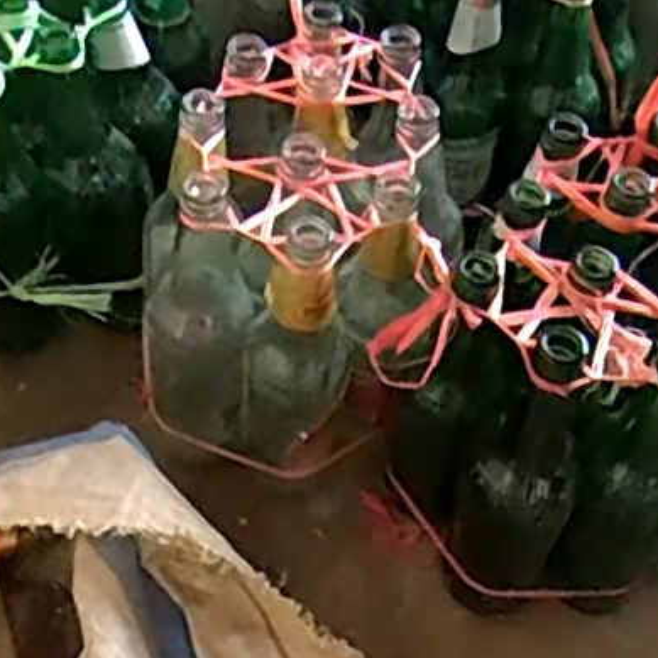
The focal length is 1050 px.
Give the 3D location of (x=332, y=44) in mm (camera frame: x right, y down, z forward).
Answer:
(2, -202, 736)

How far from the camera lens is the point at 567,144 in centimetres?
66.5

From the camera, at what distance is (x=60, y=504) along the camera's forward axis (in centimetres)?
60.8

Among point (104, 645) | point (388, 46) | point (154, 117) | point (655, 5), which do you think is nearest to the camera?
point (104, 645)

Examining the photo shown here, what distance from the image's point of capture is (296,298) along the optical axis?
2.044 ft

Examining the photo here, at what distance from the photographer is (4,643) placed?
2.217 feet

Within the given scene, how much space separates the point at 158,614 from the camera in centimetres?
64.4

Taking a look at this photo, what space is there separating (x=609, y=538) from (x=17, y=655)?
1.251 feet

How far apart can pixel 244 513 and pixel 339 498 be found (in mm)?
73

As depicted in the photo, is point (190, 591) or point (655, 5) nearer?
point (190, 591)

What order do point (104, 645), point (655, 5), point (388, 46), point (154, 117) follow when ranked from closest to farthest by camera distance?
point (104, 645), point (388, 46), point (154, 117), point (655, 5)

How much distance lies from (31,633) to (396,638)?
24.3 centimetres

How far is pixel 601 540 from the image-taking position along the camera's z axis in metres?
0.67

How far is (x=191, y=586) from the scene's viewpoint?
2.145 feet

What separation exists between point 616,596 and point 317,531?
21.8 centimetres

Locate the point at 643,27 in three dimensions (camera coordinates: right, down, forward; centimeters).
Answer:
(30.1, -28.8, 97.8)

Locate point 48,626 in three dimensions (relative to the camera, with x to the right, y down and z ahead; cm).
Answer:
(-18.7, 19.8, 71.5)

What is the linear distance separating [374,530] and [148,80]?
384 millimetres

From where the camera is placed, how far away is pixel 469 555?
2.326 ft

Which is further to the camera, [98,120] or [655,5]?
[655,5]

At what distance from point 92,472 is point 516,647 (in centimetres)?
32.4

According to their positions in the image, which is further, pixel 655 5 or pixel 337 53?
pixel 655 5

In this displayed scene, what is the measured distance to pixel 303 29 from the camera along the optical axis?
72.7 cm
